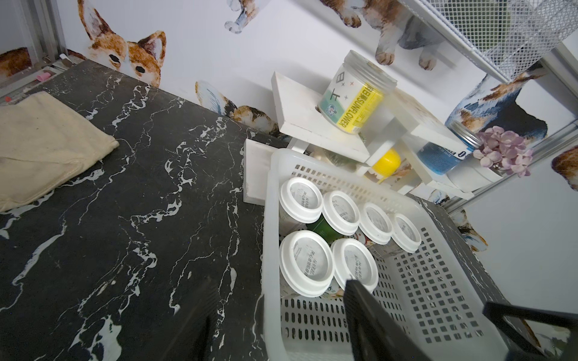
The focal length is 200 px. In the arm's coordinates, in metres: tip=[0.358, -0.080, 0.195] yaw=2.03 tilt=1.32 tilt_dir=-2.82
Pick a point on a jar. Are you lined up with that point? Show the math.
Jar: at (360, 84)
Spot straight below the gripper: (202, 353)
Offset right in the picture: about 0.096 m
Offset up in the picture: about 0.249 m
Picture right, in the arm's axes = (cos(yaw), sin(yaw)) = (cos(2.03), sin(2.03)) = (-0.443, 0.896)
Picture up, in the arm's axes = (-sin(yaw), cos(yaw)) = (-0.896, -0.443)
Move = offset right * picture right + offset up * picture up = 0.096 * (-0.443, 0.896) + 0.249 * (-0.896, -0.443) = (-0.266, -0.024) m
New position = tip + move = (0.358, -0.080) + (-0.266, -0.024) = (0.092, -0.104) m
Distance to move = sqrt((-0.266)^2 + (-0.024)^2) = 0.267 m
Lined up (within 0.02 m)? 0.267 >= 0.02, so no
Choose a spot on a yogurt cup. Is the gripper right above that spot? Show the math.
Yogurt cup: at (306, 257)
Spot straight below the gripper: (202, 353)
Offset right in the picture: about 0.081 m
Offset up in the picture: about 0.077 m
Picture right, in the arm's axes = (cos(yaw), sin(yaw)) = (cos(2.03), sin(2.03)) = (-0.443, 0.896)
Picture up, in the arm's axes = (-sin(yaw), cos(yaw)) = (-0.896, -0.443)
Move = offset right * picture right + offset up * picture up = 0.081 * (-0.443, 0.896) + 0.077 * (-0.896, -0.443) = (-0.105, 0.038) m
New position = tip + move = (0.358, -0.080) + (-0.105, 0.038) = (0.253, -0.042) m
Distance to move = sqrt((-0.105)^2 + 0.038^2) = 0.112 m
Lined up (within 0.02 m)? 0.112 >= 0.02, so no
